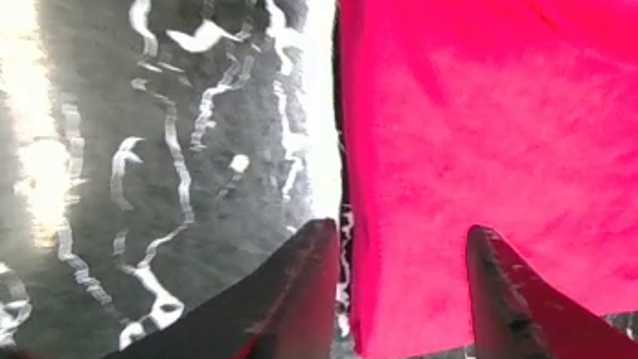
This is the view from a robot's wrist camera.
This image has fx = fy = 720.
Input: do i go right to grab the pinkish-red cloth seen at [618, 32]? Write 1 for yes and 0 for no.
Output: 1
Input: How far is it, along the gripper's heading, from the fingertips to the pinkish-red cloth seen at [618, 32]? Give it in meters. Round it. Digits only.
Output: 0.11
